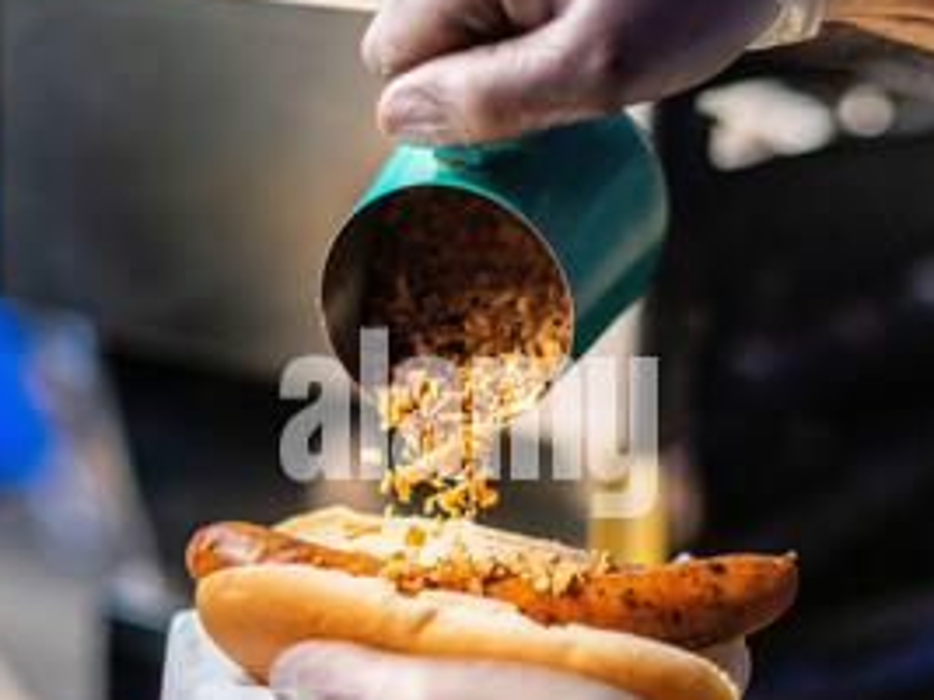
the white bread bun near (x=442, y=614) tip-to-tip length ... 165mm.
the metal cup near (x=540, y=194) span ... 102mm.
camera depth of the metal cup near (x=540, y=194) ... 876mm.
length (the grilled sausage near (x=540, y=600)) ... 182mm.
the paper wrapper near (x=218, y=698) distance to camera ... 963mm.
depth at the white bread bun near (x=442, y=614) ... 913mm.
